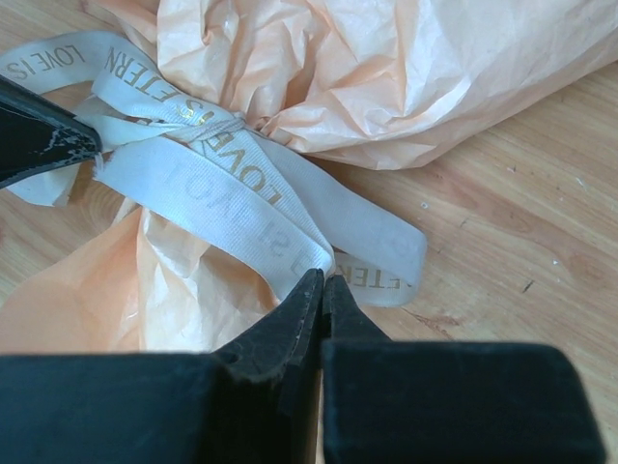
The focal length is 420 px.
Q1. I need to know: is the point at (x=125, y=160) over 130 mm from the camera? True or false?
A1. True.

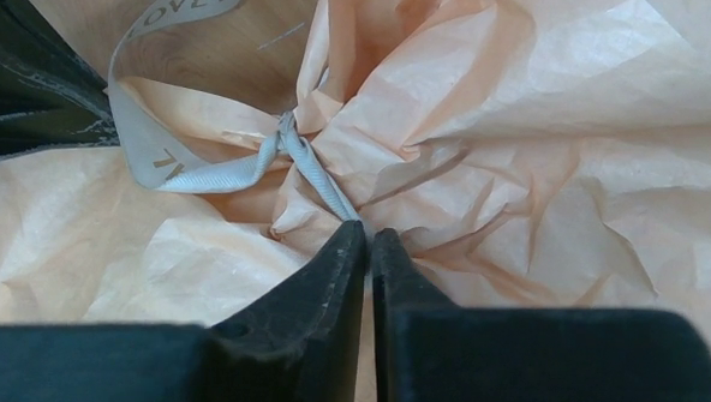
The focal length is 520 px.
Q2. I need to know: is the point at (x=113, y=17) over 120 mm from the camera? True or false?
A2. True.

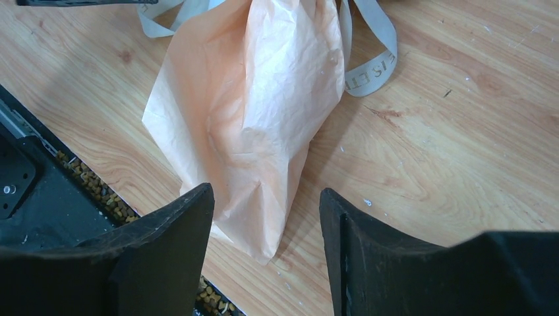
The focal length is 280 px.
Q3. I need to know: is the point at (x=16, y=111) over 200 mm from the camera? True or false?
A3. True.

